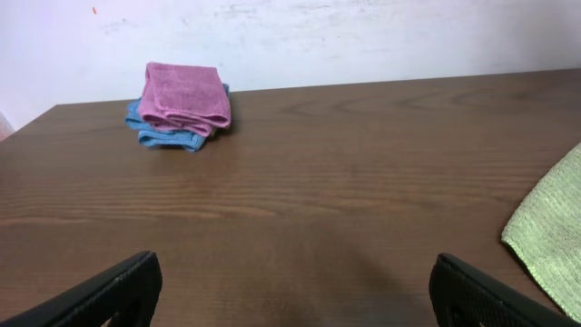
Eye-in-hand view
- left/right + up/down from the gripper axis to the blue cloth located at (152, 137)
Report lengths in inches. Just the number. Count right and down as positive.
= -8.2, 3.3
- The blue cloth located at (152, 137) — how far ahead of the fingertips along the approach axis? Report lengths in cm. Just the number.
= 33.9
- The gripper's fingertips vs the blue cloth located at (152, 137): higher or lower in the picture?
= lower
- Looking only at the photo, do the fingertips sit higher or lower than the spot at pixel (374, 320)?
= higher
